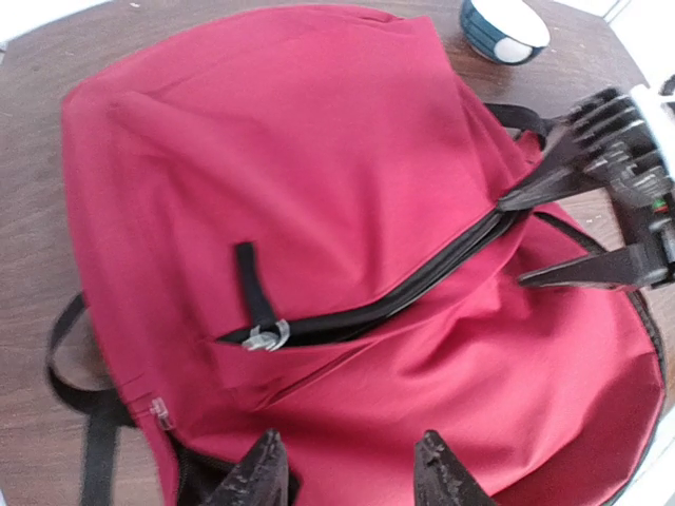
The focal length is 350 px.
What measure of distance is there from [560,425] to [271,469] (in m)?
0.150

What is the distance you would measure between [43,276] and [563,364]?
1.221 ft

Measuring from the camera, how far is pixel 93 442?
0.199m

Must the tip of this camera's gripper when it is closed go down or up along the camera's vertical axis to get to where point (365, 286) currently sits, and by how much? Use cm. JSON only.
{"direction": "up", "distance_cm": 4.3}

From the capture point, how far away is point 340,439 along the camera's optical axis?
0.140 meters

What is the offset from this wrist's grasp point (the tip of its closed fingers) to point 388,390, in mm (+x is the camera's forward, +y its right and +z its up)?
(57, 18, -3)

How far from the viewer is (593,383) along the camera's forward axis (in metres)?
0.162

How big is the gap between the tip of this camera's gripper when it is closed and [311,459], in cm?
4.8

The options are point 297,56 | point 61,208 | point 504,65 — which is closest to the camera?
point 297,56

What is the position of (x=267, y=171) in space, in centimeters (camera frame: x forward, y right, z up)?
(16.6, -3.9, 4.5)

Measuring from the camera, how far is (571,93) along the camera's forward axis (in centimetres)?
39.1

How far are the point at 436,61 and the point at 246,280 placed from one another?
192 mm

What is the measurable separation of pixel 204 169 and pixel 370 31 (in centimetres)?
14.8

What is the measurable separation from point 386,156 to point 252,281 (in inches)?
3.78

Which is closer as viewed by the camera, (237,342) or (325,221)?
(237,342)

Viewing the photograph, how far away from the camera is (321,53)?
7.59 inches

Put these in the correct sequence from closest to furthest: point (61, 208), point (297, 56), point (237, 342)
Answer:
1. point (237, 342)
2. point (297, 56)
3. point (61, 208)

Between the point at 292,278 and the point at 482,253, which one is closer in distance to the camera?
the point at 292,278

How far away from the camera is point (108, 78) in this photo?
16.3 cm

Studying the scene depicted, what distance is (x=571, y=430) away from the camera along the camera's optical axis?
0.150 metres

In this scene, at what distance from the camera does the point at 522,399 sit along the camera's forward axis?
0.492 ft

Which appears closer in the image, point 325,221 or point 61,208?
point 325,221

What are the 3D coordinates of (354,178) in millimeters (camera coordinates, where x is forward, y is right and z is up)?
(177, 4, 43)

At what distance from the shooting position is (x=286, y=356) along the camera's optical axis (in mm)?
148

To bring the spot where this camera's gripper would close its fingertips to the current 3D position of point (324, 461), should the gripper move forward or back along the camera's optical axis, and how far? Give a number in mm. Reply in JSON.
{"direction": "forward", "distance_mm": 37}

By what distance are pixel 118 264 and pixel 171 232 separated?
0.101 feet

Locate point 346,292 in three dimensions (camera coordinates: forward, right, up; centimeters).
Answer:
(16.2, 0.0, -1.3)
